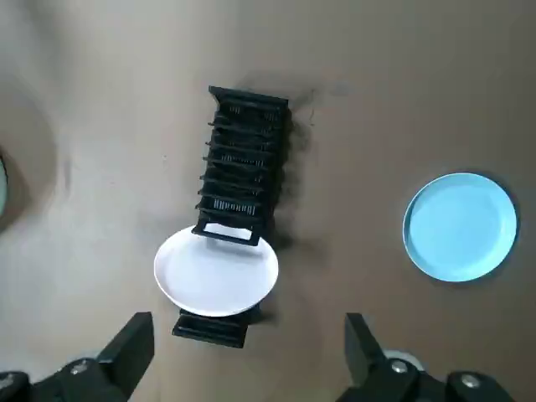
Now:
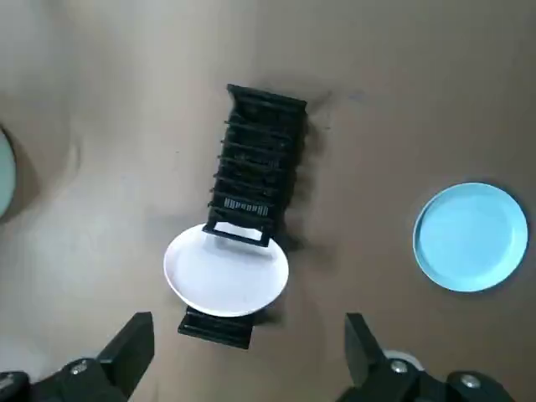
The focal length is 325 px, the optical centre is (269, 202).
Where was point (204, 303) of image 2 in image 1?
[196, 305]
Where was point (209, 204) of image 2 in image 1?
[197, 206]
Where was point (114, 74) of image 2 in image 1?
[98, 81]
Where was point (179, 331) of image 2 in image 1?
[173, 333]
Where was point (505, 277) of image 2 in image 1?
[496, 265]
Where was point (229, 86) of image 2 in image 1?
[211, 88]
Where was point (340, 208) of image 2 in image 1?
[329, 205]
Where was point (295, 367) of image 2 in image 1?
[291, 364]
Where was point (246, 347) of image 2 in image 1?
[241, 346]
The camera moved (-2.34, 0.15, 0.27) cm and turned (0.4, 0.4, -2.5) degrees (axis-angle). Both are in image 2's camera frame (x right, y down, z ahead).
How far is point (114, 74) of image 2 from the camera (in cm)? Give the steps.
Match in image 1: (98, 81)
Lens distortion: small
Without the rotation = (98, 81) rotated by (-0.4, -0.4, 2.5) degrees = (101, 76)
Shift in x = 101 - 114 = -13 px
Pixels from centre = 101 - 269 = -168 px
Depth = (focal length · move right - pixels from centre · move ahead) / shift = (325 · (-2.34) - (-168) · 0.27) / (-13) = (-760.5 - (-45.36)) / (-13) = -715.14 / (-13) = 55.0 cm
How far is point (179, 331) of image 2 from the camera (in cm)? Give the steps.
Match in image 1: (173, 333)
Lens distortion: small
Without the rotation = (173, 333) rotated by (-0.4, -0.4, 2.5) degrees = (165, 332)
Shift in x = 165 - 179 = -14 px
Pixels from centre = 165 - 269 = -104 px
Depth = (focal length · move right - pixels from centre · move ahead) / shift = (325 · (-2.34) - (-104) · 0.27) / (-14) = (-760.5 - (-28.08)) / (-14) = -732.42 / (-14) = 52.3 cm
